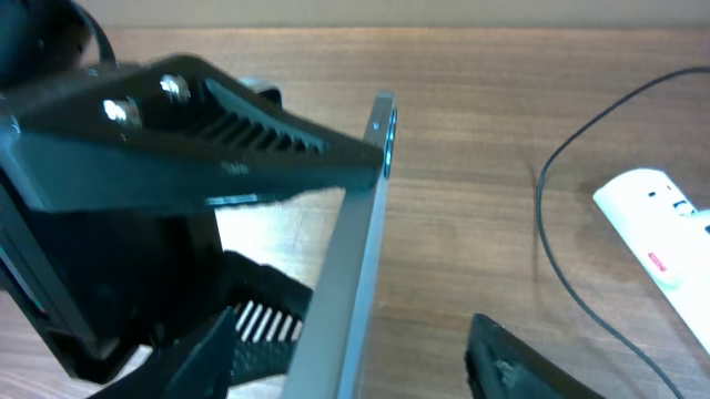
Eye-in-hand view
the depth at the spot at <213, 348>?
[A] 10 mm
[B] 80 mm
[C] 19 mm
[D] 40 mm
[B] 80 mm
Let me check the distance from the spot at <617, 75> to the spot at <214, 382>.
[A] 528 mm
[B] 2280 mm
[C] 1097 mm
[A] 528 mm
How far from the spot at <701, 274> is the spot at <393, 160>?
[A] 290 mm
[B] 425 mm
[A] 290 mm
